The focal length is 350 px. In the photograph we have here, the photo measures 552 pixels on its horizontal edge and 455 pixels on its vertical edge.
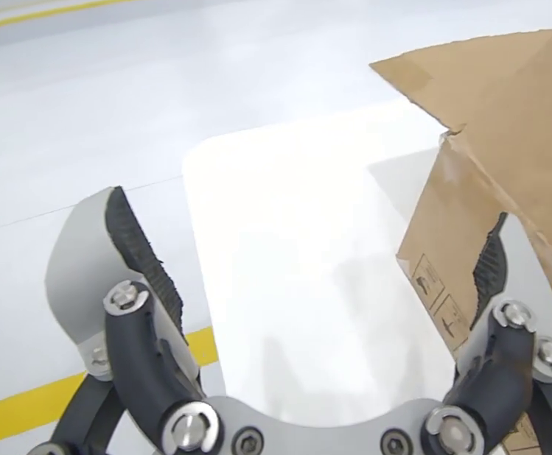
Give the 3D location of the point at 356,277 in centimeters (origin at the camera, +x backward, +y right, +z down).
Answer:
(-32.7, 7.5, 4.6)

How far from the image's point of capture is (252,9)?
209.6 cm

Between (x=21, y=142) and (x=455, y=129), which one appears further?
(x=21, y=142)

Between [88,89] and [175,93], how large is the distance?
0.420 m

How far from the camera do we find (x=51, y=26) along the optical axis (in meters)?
2.064

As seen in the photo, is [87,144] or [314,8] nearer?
[87,144]

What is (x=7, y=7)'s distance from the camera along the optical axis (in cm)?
220.2

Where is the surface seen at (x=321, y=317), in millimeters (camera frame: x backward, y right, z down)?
(-306, 39, 77)

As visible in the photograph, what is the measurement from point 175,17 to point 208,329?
74.73 inches

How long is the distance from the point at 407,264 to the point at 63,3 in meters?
2.843

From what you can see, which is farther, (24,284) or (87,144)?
(87,144)

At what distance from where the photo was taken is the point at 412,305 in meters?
0.308

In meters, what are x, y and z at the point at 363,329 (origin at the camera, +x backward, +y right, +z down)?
(-0.298, 0.074, 0.086)

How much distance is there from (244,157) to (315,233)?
0.461 ft

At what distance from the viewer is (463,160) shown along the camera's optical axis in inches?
7.96

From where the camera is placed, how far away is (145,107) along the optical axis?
156.4 centimetres

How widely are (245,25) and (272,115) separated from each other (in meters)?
0.865

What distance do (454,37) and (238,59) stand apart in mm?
1247

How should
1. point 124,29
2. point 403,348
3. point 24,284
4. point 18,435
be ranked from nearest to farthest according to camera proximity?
point 403,348 < point 18,435 < point 24,284 < point 124,29

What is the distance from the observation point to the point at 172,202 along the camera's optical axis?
1265mm

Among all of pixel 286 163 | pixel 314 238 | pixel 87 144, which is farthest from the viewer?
pixel 87 144

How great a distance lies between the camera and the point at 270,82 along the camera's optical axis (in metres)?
1.635

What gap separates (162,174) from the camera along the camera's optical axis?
4.398 feet
